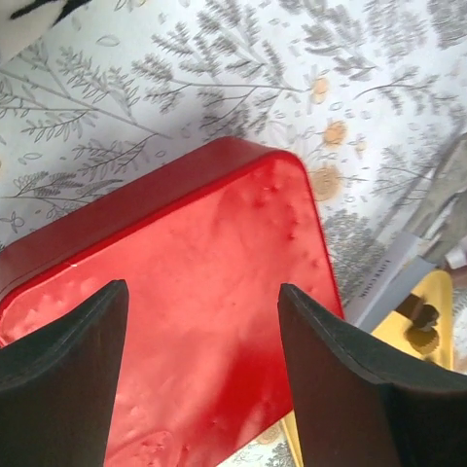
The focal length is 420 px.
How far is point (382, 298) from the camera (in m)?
0.36
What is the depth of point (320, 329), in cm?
9.8
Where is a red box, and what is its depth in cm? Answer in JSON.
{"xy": [204, 233], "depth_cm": 22.2}
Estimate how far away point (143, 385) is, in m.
0.24
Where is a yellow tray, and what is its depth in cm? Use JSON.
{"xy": [434, 289], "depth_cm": 42.9}
